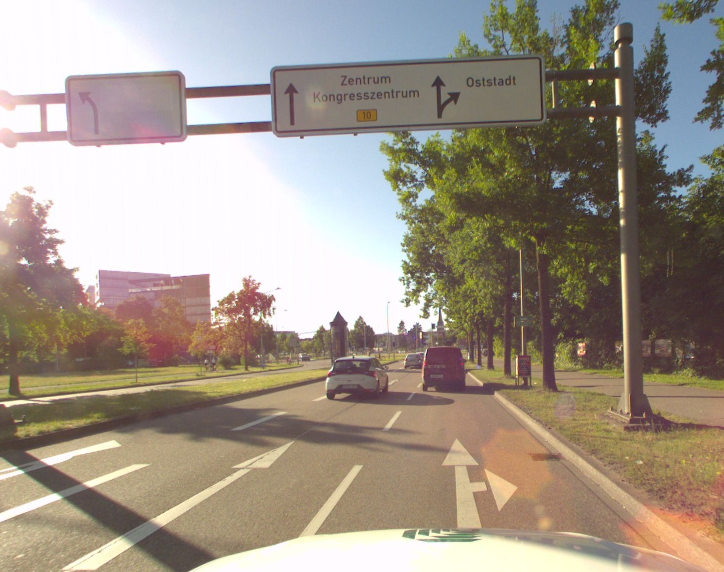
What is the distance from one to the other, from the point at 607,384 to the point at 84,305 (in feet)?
91.7

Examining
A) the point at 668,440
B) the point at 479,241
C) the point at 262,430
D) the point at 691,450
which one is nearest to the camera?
the point at 691,450

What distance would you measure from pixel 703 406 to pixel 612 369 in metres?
16.9

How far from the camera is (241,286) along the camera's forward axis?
56632mm

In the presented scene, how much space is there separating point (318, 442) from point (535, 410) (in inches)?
192

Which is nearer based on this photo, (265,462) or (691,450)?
(691,450)

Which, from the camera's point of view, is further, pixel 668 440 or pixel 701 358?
pixel 701 358

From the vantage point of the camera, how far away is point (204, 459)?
23.4 feet

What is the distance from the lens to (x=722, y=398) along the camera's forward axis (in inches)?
393

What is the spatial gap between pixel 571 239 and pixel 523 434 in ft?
26.1

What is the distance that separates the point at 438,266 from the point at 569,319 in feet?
32.0

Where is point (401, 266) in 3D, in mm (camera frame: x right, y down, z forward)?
(3159, -1397, 35367)

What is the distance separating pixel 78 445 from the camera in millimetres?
8828

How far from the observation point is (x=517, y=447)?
22.5ft

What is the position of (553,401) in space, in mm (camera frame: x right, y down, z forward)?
(4905, 2873, 11180)

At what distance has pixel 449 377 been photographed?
17519 millimetres

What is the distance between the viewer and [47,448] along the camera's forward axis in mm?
8710

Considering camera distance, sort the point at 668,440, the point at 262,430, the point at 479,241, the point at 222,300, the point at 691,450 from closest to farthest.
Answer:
the point at 691,450 < the point at 668,440 < the point at 262,430 < the point at 479,241 < the point at 222,300

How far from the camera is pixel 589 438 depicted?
20.9 ft

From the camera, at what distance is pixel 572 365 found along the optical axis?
29.4 metres

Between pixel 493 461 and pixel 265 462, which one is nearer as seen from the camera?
pixel 493 461

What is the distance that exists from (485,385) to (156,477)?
52.2 feet

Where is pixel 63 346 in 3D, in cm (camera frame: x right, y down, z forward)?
(-1738, 378, 3104)
